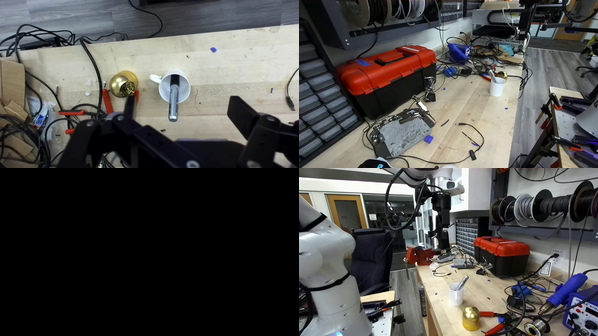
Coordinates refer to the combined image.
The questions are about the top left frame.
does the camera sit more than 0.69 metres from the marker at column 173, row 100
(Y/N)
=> N.
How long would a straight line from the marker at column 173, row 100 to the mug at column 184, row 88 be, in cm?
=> 5.1 centimetres.
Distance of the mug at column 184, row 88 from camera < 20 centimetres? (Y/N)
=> N.
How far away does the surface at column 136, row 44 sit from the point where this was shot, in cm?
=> 46.2 centimetres.
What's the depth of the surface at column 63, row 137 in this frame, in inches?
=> 22.3 inches.
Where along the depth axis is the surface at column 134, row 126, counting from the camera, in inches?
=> 4.1 inches.
